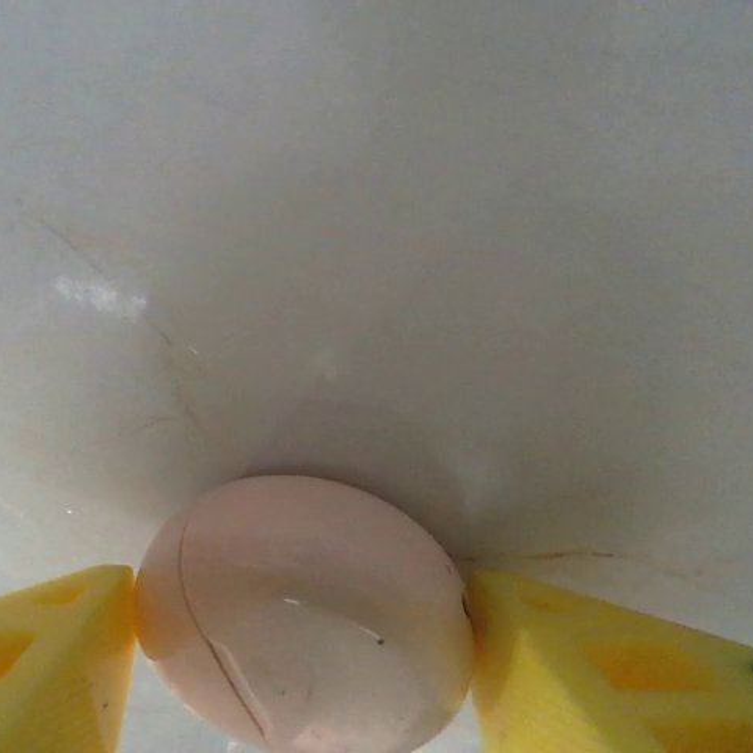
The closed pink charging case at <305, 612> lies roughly 20 millimeters from the fingertips.
